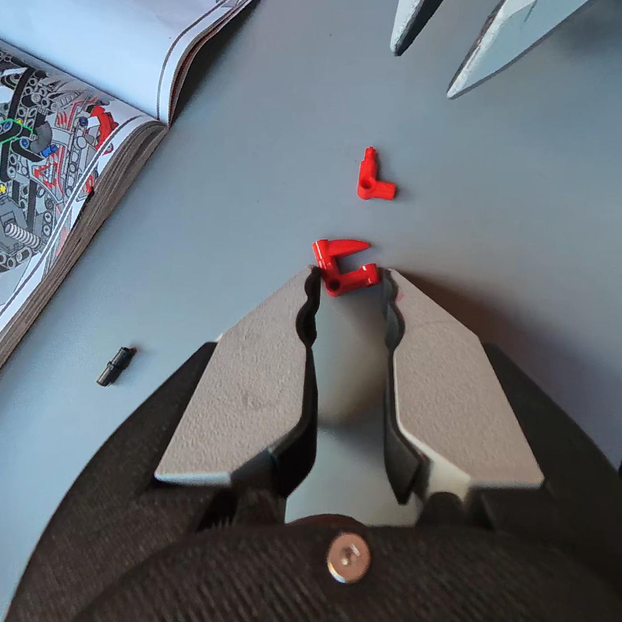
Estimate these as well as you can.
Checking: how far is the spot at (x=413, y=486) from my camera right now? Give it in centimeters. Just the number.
7.4
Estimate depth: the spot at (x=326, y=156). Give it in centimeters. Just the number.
16.4
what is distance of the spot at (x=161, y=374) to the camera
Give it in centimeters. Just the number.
15.5
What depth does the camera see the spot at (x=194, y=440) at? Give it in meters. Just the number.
0.073
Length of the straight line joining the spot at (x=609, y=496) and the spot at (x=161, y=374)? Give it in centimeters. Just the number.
14.8
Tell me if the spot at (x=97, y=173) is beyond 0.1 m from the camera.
Yes
